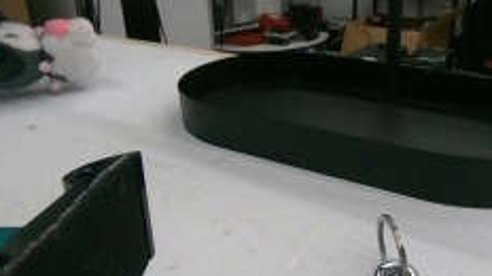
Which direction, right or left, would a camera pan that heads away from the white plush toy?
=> Right.
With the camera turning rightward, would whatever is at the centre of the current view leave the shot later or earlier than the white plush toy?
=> Later.
